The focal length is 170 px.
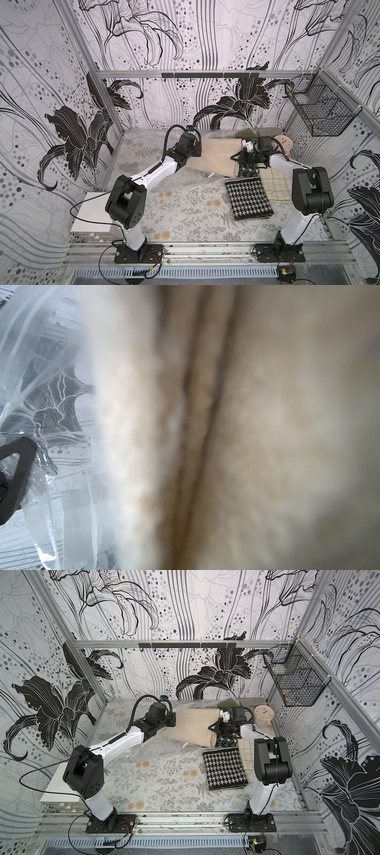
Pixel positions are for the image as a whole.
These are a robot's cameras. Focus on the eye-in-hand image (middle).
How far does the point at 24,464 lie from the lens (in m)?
0.180

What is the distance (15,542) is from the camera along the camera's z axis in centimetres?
58.6

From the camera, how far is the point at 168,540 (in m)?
0.068

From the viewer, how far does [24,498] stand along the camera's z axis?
7.52 inches

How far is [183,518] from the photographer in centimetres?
7.5

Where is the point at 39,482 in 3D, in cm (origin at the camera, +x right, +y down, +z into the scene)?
(-17.7, 6.1, 19.1)

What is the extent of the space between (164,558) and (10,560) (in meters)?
0.913

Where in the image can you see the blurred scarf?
(259, 436)

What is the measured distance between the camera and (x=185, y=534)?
0.070m

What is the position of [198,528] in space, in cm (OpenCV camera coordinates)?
(0.3, 4.0, 7.0)

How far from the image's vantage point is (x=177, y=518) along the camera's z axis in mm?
74

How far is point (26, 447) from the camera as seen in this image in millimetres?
180
